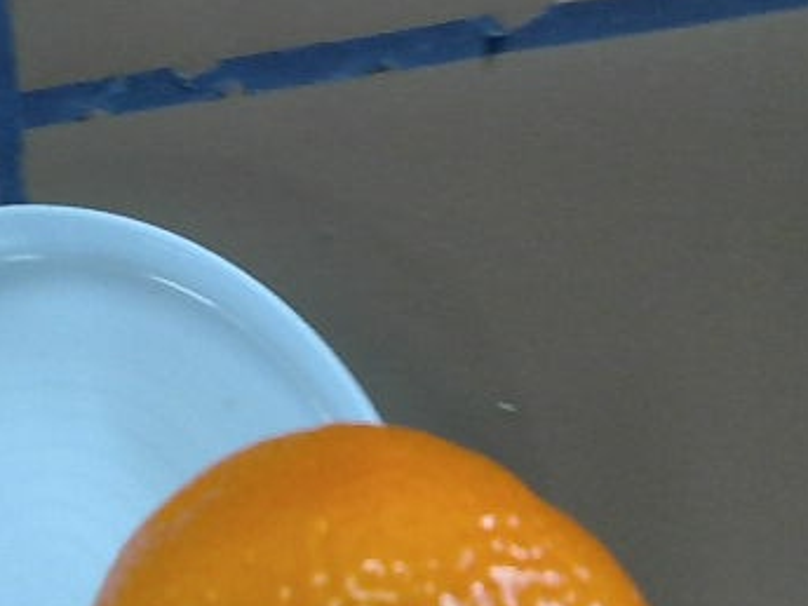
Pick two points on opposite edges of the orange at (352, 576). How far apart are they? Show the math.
Physical size ≈ 5.5 cm
Endpoints: (111, 576), (628, 576)
Apparent size = 628 - 111 = 517 px
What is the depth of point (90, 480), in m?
0.26
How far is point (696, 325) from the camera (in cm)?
24.1
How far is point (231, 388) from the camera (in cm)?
25.7
